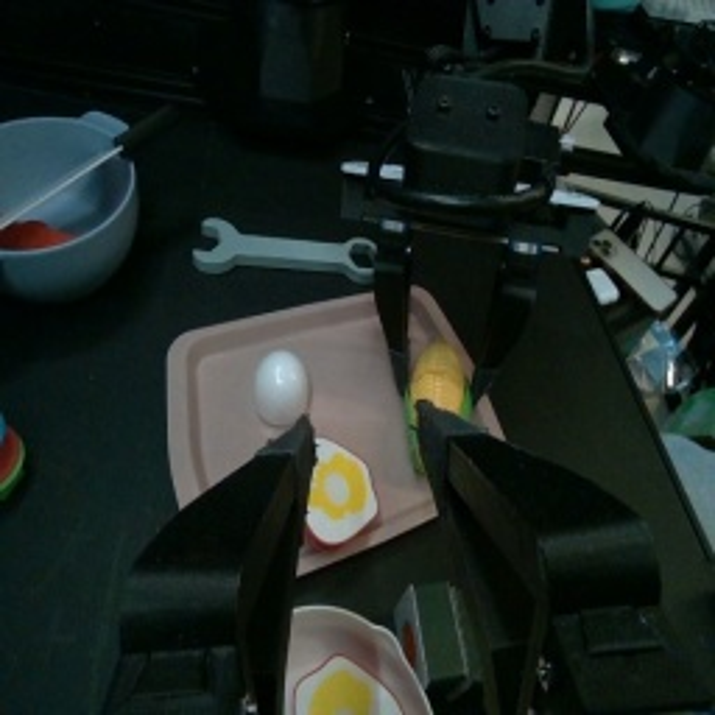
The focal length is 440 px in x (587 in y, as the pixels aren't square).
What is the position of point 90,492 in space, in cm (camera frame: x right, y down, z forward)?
(-16.3, 6.1, 26.5)

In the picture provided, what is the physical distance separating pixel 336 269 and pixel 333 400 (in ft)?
0.36

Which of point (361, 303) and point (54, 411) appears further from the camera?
point (361, 303)

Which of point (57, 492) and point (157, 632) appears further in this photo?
point (57, 492)

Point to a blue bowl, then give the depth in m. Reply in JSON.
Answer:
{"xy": [57, 213], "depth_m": 0.356}

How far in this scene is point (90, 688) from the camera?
21.9 cm

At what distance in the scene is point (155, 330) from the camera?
1.085 ft

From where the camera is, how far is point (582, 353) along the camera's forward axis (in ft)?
1.39

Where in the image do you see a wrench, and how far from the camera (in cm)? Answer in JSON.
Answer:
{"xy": [280, 252], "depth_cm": 38.5}

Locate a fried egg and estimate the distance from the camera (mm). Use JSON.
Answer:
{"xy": [336, 490], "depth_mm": 276}

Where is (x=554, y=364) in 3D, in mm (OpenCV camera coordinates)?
(183, 3, 407)

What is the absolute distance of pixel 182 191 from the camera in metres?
0.41

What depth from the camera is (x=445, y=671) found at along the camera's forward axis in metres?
0.22

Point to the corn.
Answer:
(439,392)

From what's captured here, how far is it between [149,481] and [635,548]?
27.2 centimetres

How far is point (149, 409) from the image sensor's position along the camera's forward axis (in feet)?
0.98

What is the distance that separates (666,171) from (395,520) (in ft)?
1.88

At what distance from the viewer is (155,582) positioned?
0.07 m

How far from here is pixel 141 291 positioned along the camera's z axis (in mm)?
346

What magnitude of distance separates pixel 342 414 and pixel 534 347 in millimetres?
202

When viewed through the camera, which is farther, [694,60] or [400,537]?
[694,60]
